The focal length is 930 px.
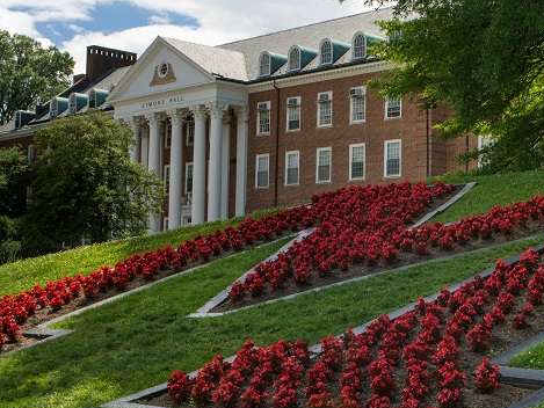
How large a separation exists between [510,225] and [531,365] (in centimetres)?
565

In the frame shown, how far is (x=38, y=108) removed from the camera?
74197 mm

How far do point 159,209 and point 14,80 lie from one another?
35932mm

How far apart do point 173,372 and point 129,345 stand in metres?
2.13

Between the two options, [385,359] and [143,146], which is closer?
[385,359]

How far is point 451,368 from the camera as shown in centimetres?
790

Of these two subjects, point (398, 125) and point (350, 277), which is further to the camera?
point (398, 125)

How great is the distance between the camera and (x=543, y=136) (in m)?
23.2

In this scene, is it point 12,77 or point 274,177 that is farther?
point 12,77

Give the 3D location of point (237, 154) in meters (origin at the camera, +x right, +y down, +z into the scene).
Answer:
(-1.95, -2.80, 52.96)

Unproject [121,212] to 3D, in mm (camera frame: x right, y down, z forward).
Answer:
(-6739, 377, 42588)

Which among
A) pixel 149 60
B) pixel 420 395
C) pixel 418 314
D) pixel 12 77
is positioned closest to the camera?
pixel 420 395

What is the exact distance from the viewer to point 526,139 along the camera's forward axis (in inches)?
907

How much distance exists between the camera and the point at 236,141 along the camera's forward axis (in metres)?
53.9

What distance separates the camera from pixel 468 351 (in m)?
8.93

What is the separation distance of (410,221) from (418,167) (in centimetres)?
2690

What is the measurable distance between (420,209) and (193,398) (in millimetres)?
8574

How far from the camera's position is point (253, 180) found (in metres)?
52.7

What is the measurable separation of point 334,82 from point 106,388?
38649 millimetres

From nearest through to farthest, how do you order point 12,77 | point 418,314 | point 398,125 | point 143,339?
1. point 418,314
2. point 143,339
3. point 398,125
4. point 12,77

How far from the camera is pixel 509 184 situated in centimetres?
1684

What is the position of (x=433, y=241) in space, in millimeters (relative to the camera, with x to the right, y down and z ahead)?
(2406, 566, 13732)

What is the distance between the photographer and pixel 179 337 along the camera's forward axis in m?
11.8
